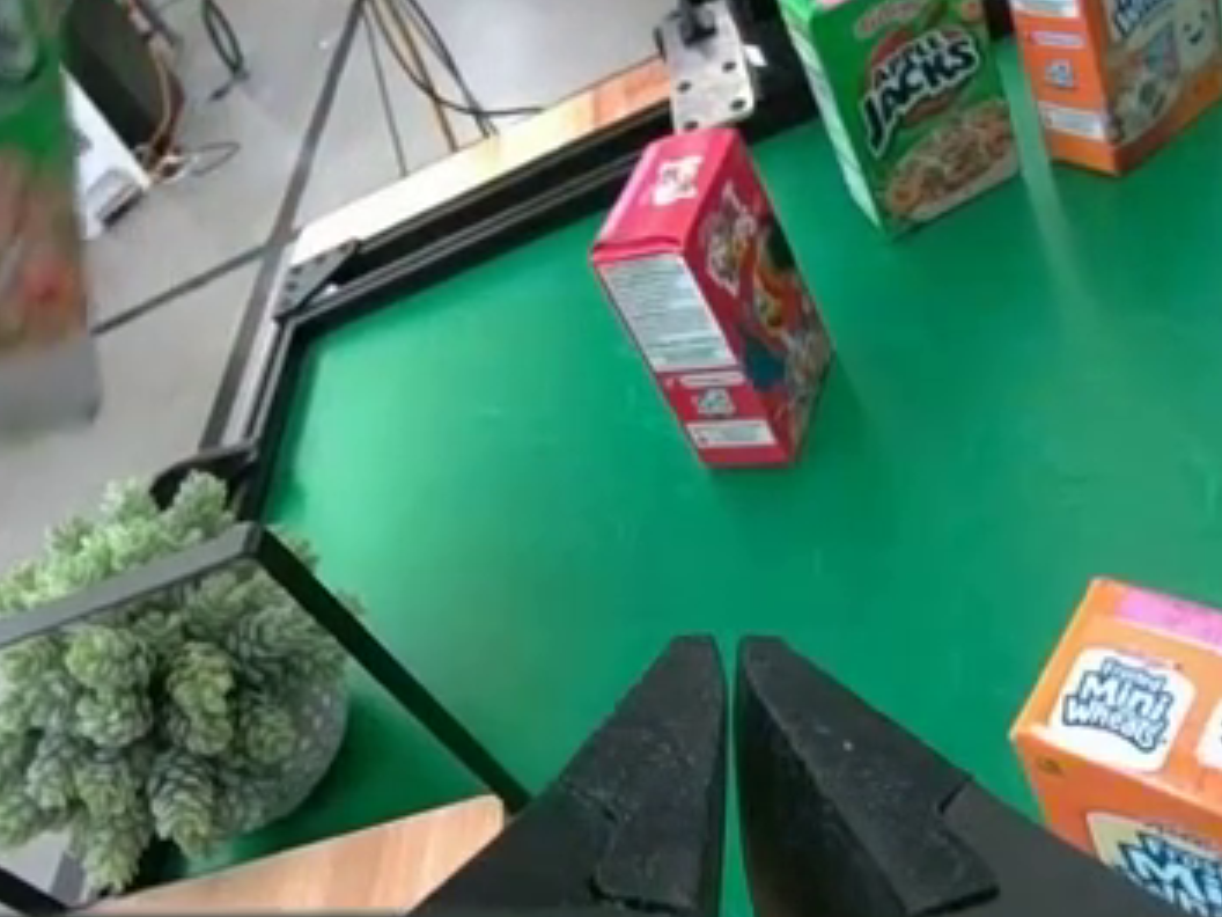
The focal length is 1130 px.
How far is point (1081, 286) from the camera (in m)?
0.464
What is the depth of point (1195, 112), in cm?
49.6
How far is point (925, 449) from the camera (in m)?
0.445
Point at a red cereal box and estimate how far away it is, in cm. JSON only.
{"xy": [696, 265], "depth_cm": 40.5}
